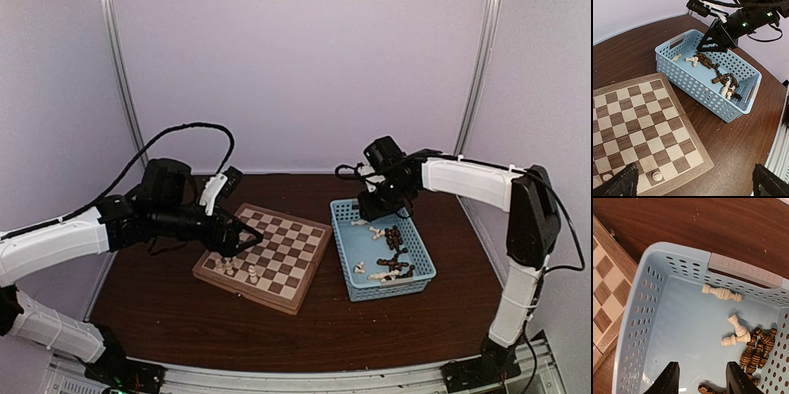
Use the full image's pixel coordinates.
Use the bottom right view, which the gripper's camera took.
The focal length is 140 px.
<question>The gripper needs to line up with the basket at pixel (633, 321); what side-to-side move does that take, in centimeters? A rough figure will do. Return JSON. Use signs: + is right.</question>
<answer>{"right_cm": -7}</answer>
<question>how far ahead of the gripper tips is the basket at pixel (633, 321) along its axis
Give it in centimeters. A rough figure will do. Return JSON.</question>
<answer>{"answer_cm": 5}</answer>
